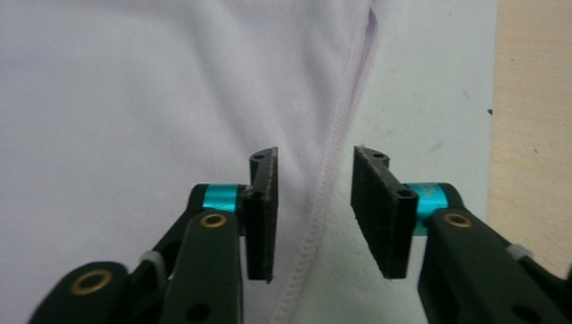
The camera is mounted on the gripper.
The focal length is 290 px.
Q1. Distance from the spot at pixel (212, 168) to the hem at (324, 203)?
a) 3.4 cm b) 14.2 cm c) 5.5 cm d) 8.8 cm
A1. c

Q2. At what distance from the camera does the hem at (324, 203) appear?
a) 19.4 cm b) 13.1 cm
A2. b

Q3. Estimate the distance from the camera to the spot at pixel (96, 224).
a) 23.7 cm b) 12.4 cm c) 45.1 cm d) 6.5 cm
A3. b

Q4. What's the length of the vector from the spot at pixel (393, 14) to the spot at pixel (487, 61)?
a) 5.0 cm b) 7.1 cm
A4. b

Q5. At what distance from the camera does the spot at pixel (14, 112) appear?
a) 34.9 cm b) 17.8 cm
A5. b

